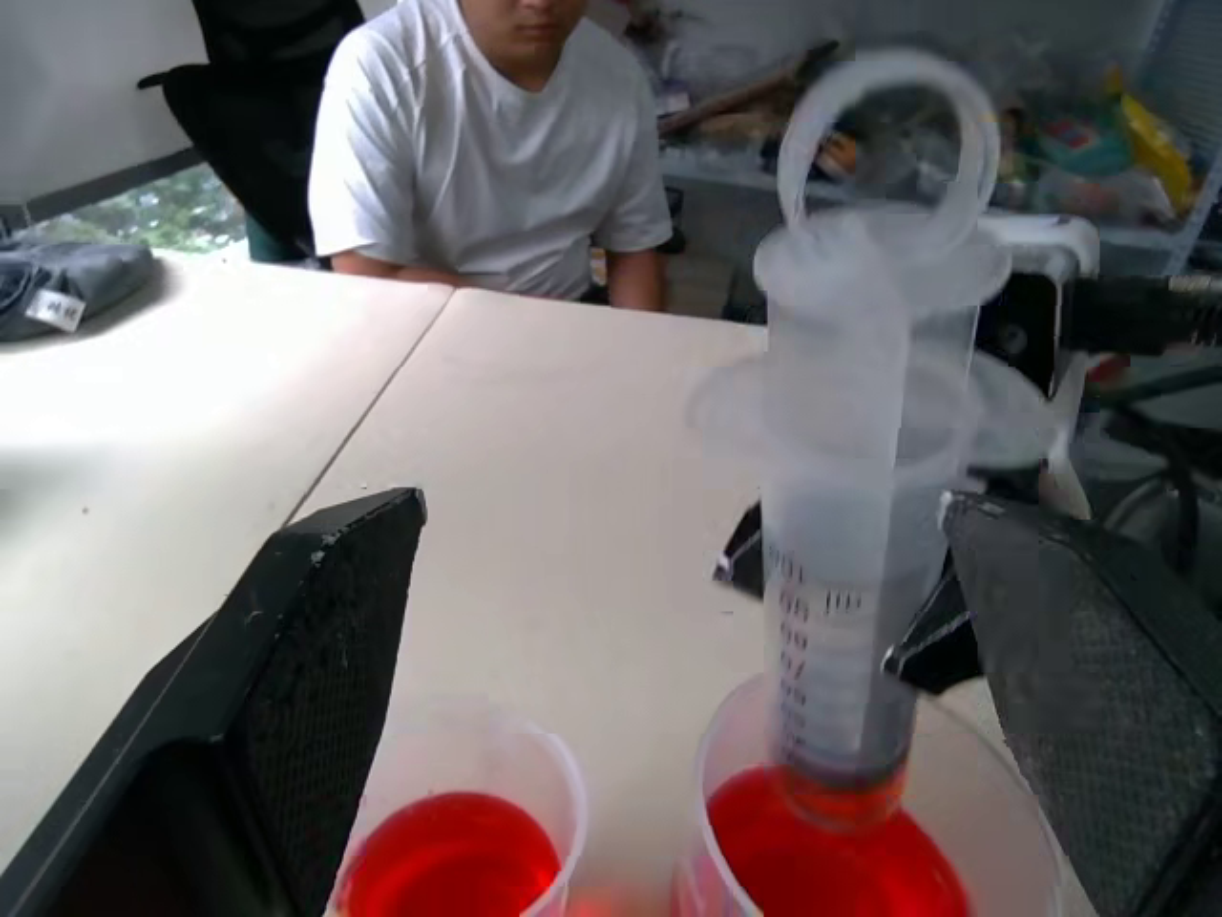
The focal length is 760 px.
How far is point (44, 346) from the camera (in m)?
0.56
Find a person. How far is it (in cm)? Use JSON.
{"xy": [485, 134], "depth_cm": 91.6}
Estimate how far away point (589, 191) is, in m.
1.02
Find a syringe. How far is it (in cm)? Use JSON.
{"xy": [850, 574], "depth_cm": 13.5}
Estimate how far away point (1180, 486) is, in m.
0.25
